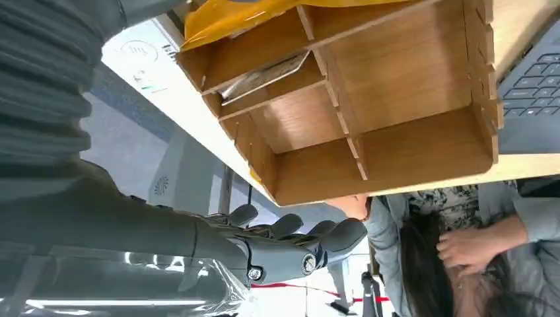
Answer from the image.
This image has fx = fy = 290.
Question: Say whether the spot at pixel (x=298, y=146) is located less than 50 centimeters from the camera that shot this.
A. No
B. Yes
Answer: B

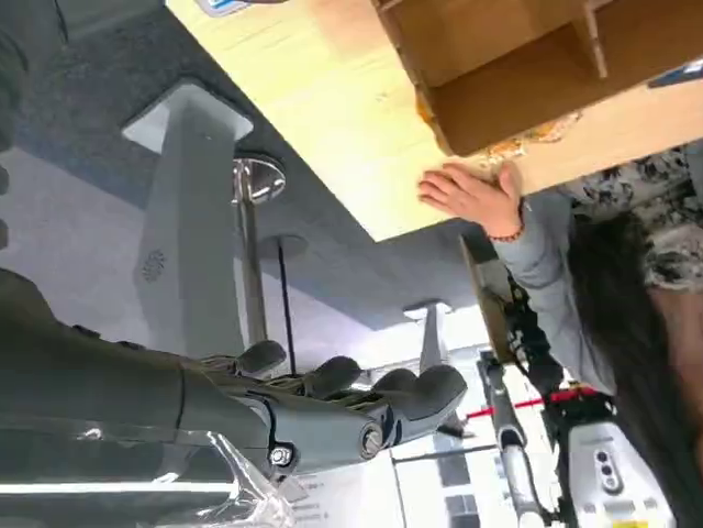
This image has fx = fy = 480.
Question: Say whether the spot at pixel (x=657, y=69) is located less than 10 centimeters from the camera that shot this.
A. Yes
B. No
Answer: B

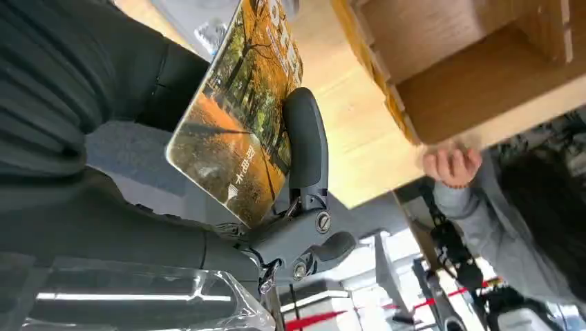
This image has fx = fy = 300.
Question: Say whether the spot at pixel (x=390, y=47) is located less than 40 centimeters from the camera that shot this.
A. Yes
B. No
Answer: A

